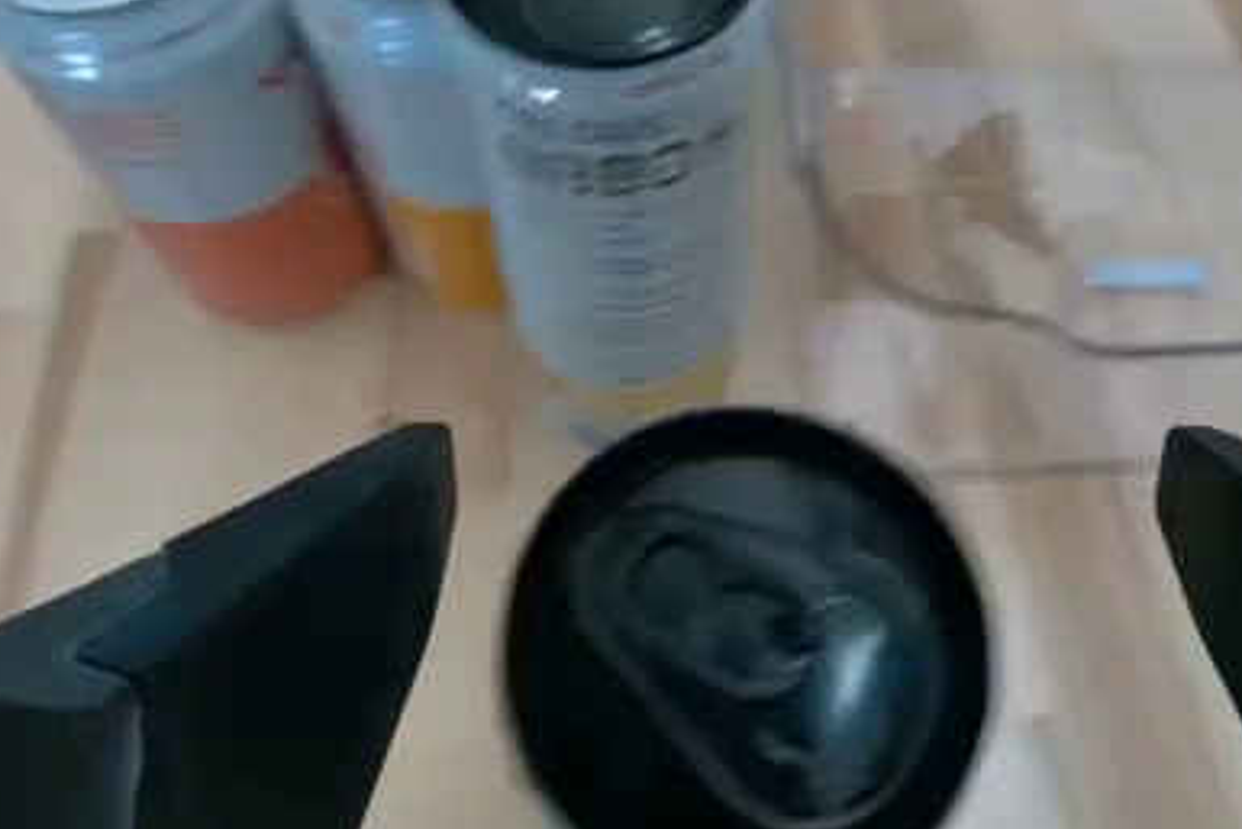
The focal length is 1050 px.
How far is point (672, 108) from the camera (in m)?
0.165
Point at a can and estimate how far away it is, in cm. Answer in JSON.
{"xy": [133, 11], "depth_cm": 21.1}
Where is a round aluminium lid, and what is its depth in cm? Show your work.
Position in the image: (743, 627)
Edges: (504, 638), (985, 638)
Size in pixels = 985 − 504 = 481 px
Physical size ≈ 5.5 cm
Distance from the camera = focal length × physical size ÷ size in pixels = 1050 × 5.5 ÷ 481 = 12.0 cm
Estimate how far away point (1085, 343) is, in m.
0.306
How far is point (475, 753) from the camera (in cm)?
24.9
